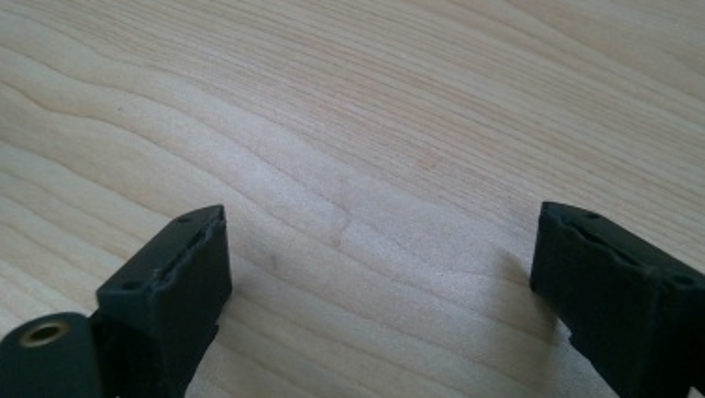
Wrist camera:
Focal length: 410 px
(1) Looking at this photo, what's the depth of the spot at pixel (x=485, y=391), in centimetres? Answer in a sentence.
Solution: The camera sees the spot at pixel (x=485, y=391) at a depth of 9.2 cm.
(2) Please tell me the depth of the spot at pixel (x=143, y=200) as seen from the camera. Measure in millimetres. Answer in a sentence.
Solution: The spot at pixel (x=143, y=200) sits 115 mm from the camera.
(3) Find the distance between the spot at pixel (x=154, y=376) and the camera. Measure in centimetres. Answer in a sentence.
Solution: Relative to the camera, the spot at pixel (x=154, y=376) sits at a depth of 6.1 cm.
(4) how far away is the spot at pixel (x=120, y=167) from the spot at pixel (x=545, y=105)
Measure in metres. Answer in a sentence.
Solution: A string stretched from the spot at pixel (x=545, y=105) to the spot at pixel (x=120, y=167) would measure 0.135 m.
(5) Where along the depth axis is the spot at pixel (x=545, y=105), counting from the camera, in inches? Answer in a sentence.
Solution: The camera sees the spot at pixel (x=545, y=105) at a depth of 5.3 in.
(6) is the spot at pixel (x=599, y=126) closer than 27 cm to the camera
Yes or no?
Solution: Yes
